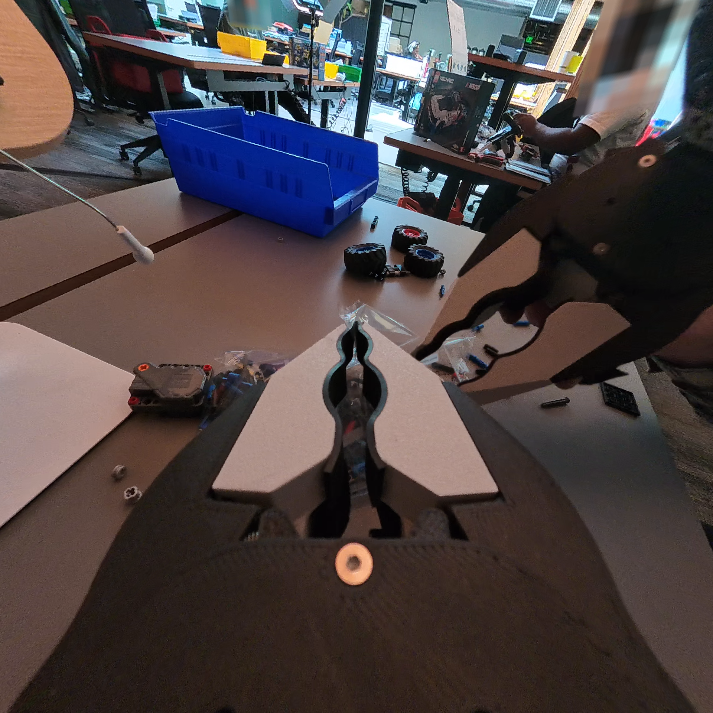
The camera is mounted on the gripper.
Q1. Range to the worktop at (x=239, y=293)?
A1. About 13.2 inches.

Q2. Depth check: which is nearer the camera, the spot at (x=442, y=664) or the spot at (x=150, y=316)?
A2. The spot at (x=442, y=664).

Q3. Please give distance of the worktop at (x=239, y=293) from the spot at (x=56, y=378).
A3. About 6.7 inches.

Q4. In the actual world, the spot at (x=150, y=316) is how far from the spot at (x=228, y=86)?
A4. About 91.9 inches.

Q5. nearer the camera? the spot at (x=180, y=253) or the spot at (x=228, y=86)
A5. The spot at (x=180, y=253).

